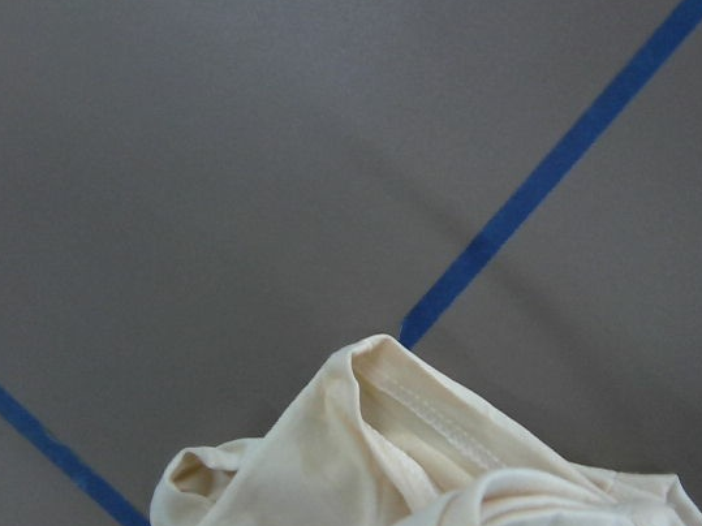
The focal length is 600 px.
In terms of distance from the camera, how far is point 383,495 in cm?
21.4

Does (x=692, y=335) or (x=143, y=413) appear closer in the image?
(x=692, y=335)

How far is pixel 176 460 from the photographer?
233mm

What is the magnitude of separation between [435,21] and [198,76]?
0.095 metres

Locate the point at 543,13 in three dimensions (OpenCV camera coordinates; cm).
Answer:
(7.1, -9.2, 22.2)

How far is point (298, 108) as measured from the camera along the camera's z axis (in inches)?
9.25

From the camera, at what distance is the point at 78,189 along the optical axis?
25.1 centimetres

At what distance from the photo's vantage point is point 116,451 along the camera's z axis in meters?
0.252

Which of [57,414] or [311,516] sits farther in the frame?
[57,414]

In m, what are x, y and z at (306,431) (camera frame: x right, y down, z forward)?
(-0.016, 0.062, 0.220)

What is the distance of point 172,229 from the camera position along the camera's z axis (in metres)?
0.244

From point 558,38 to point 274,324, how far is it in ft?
0.500

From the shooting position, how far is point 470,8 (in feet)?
0.740

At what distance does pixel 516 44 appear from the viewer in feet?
0.734

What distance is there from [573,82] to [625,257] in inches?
2.64

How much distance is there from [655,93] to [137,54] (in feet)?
0.654

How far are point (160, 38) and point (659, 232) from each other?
0.674ft

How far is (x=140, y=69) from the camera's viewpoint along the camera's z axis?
0.244 m

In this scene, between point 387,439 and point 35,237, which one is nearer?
point 387,439

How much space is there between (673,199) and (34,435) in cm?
27.3

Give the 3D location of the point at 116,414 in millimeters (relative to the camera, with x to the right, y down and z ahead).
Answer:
(-97, 63, 251)
